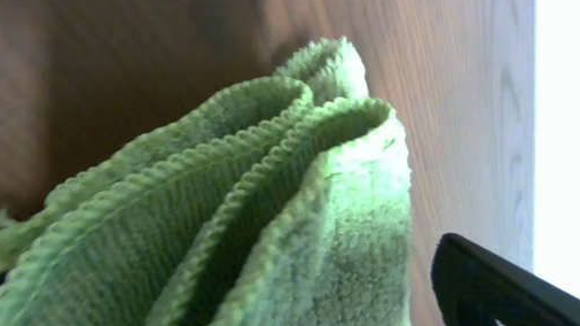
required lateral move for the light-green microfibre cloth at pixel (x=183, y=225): left
